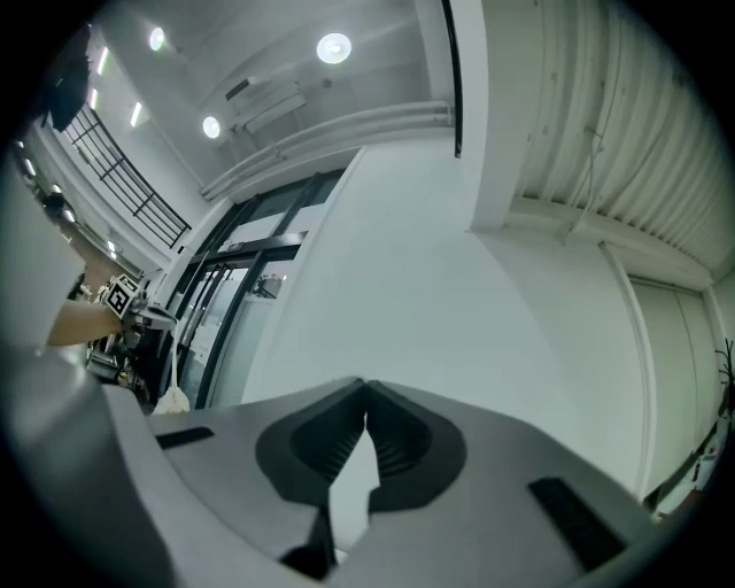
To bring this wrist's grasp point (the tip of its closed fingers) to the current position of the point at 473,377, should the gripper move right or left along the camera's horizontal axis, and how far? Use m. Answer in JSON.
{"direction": "right", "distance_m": 0.430}

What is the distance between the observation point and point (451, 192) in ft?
4.01

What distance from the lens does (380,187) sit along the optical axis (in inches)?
57.52

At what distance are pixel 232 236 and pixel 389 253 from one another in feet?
12.18

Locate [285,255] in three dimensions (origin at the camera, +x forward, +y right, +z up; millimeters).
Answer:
(1842, -946, 445)

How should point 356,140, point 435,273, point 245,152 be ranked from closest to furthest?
point 435,273 < point 356,140 < point 245,152

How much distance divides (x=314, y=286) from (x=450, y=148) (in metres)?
2.42

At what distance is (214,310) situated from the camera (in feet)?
5.84

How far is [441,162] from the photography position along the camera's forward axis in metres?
1.55

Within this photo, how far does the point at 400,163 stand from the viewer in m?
1.69

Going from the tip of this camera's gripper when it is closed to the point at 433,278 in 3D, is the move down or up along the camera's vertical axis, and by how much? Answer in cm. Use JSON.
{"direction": "up", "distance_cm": 13.7}

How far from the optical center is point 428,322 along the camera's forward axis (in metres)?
0.76

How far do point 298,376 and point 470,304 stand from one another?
896 mm

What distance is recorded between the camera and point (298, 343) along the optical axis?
86.0cm

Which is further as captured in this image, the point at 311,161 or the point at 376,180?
the point at 311,161

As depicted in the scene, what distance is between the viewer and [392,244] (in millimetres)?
1055

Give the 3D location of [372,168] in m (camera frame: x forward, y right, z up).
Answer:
(1.769, 0.044, 1.473)

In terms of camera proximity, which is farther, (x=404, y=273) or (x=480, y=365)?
(x=404, y=273)

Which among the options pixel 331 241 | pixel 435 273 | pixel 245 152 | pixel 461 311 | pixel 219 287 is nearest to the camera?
pixel 461 311

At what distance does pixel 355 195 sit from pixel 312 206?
53.11 inches

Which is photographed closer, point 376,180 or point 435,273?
point 435,273

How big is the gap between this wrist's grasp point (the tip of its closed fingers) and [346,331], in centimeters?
74.5

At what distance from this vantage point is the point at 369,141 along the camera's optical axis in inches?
94.94

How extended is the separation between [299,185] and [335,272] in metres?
3.28

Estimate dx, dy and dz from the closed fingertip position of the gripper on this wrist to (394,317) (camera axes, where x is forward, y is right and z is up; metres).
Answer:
(0.705, 0.128, -0.055)

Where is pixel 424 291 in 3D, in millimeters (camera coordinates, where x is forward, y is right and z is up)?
(844, 276, 18)

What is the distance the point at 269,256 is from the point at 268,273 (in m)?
0.23
